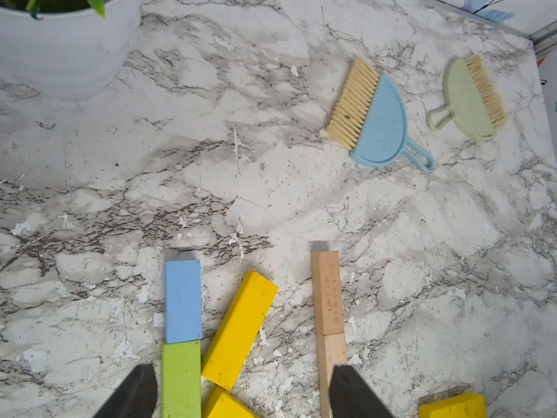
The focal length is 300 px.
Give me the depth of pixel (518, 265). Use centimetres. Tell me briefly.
The camera is separated from pixel (518, 265) by 47.7 centimetres.
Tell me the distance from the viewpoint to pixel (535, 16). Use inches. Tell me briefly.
The camera is separated from pixel (535, 16) by 23.1 inches.
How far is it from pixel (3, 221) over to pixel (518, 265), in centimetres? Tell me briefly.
The real-world distance between pixel (3, 221) and pixel (518, 265) is approximately 61.4 centimetres.
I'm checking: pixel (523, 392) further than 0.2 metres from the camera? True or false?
true
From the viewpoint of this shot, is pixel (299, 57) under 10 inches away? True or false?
false
